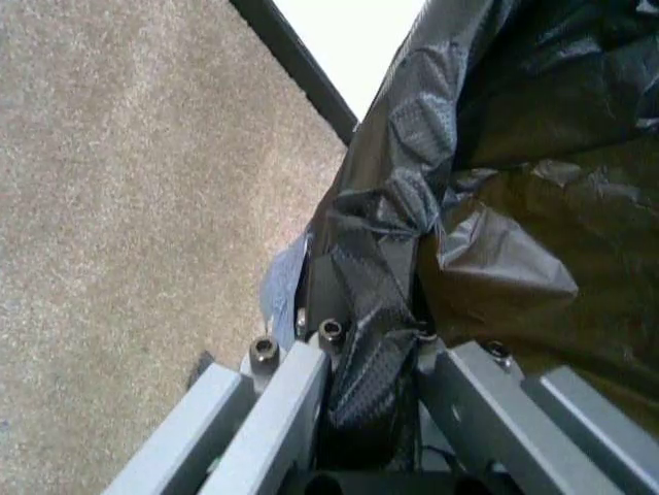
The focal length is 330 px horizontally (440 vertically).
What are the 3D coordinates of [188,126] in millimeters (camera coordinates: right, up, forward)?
(-169, 112, 408)

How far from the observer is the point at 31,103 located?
30.1 cm

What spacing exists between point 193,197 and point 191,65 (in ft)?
0.40

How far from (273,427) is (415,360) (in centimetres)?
4.4

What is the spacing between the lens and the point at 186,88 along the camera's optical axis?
0.41 meters

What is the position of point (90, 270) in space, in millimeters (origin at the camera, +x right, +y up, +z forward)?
(-239, -17, 334)

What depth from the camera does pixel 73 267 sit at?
32.3 centimetres

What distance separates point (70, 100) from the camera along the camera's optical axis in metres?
0.32

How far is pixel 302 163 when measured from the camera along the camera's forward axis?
54.8 centimetres

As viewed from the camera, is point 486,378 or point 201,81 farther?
point 201,81

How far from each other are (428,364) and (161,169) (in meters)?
0.38

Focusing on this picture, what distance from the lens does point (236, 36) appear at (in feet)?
1.47

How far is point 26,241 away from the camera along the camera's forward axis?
297 mm

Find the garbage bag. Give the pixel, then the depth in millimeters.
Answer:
(375, 310), 93 millimeters

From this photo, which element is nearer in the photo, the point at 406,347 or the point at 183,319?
the point at 406,347

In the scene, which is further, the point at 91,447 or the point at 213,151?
the point at 213,151

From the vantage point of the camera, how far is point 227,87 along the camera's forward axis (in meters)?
0.44

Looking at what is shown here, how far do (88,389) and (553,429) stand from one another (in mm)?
400
